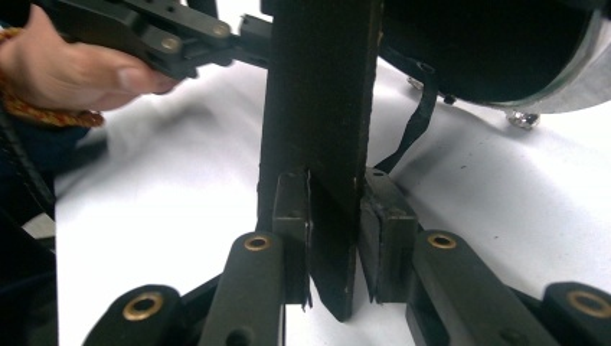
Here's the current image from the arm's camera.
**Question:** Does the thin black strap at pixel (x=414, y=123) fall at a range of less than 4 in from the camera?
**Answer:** nope

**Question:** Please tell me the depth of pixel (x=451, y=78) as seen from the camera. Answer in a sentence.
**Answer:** It's 5.2 in away.

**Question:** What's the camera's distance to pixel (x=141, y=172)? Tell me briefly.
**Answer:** Roughly 9.3 in.

